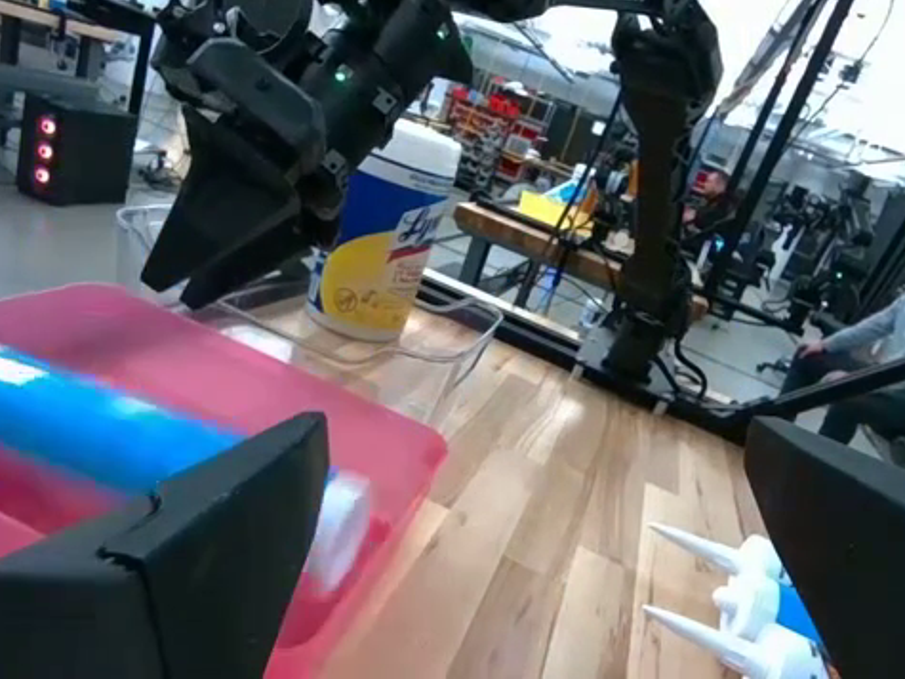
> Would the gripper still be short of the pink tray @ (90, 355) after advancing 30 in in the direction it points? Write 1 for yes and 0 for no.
0
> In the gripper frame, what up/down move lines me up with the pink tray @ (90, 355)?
3.4 in down
